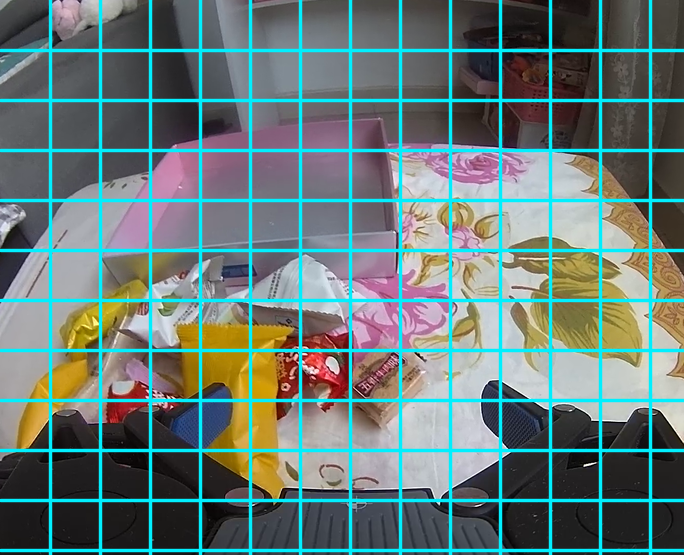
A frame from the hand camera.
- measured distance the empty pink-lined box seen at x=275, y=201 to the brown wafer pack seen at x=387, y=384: 9.4 inches
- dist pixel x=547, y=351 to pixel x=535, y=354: 0.4 inches
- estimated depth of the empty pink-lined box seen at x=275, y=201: 15.1 inches
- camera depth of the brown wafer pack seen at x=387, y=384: 8.6 inches
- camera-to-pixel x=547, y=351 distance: 9.6 inches
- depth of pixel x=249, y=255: 11.1 inches
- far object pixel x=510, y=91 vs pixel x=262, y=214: pixel x=510, y=91
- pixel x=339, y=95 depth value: 47.3 inches
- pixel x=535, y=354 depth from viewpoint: 9.6 inches
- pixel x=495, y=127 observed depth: 42.2 inches
